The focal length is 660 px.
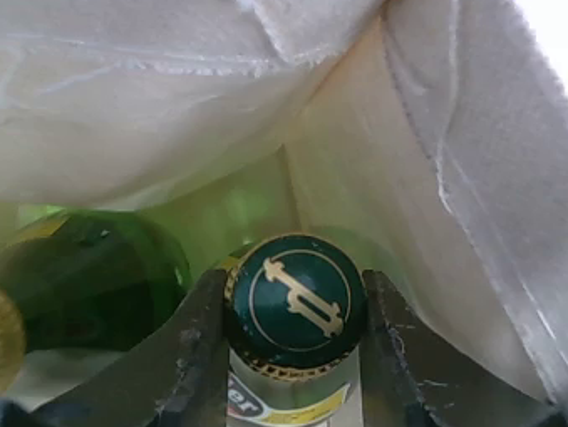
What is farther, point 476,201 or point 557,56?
point 476,201

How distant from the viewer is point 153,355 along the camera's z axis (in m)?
0.098

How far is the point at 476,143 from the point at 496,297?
2.2 cm

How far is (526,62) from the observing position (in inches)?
2.44

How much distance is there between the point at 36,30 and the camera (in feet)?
0.260

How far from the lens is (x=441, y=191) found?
0.087m

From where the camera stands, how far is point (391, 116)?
0.309 feet

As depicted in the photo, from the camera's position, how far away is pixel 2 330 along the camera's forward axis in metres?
0.132

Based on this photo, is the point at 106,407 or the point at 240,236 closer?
the point at 106,407

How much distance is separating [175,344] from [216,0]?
0.180ft

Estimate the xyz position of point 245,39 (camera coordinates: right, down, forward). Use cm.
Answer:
(-0.4, -2.0, 7.4)

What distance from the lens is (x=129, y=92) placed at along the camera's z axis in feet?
0.304

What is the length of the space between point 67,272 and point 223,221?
128 mm

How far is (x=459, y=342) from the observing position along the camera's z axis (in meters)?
0.110

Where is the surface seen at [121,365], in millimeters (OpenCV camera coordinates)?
(-23, 22, 94)

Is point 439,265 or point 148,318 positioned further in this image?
point 148,318

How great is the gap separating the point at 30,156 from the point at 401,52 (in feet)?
0.240

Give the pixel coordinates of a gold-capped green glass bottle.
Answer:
(295, 298)
